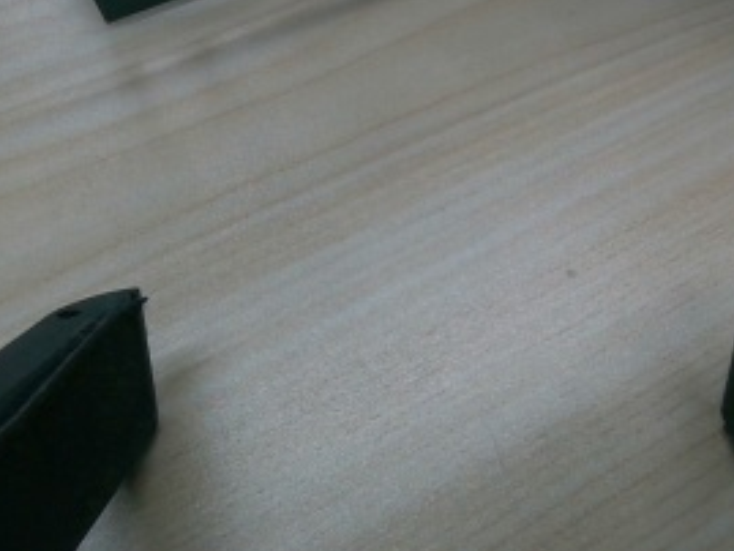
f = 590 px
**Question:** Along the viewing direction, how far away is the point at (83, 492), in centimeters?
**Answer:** Around 6.9 cm.

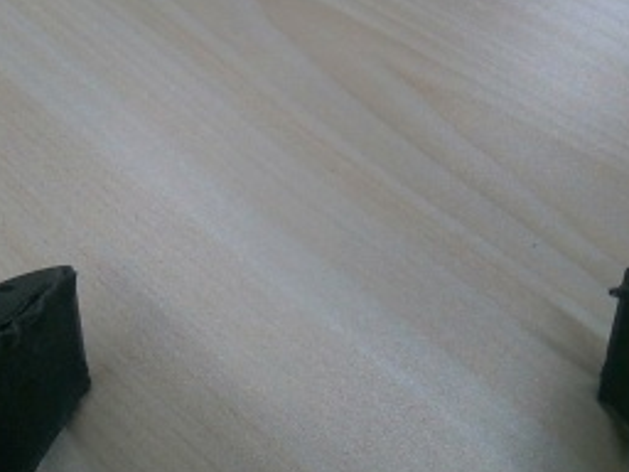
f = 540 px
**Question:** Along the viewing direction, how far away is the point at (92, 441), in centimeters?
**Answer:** Around 9.6 cm.

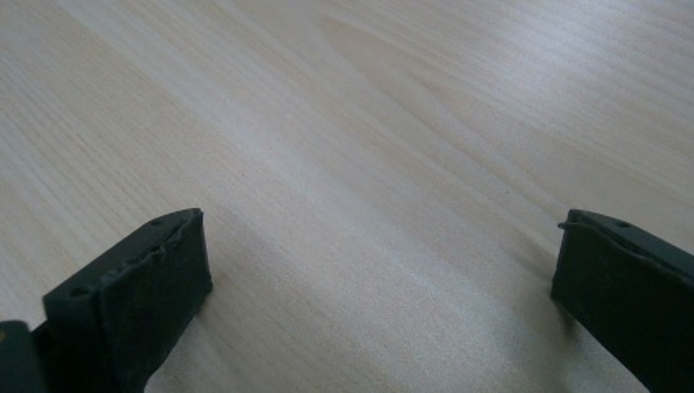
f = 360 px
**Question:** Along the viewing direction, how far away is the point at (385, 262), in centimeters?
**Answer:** Around 10.6 cm.

